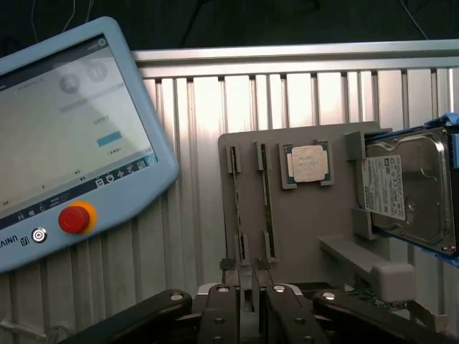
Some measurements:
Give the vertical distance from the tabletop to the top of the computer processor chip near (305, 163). approximately 0.8 in
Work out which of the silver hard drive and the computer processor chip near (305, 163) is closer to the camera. the silver hard drive
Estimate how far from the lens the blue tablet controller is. approximately 12.8 in
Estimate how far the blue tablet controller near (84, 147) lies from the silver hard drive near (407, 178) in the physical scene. approximately 13.3 in
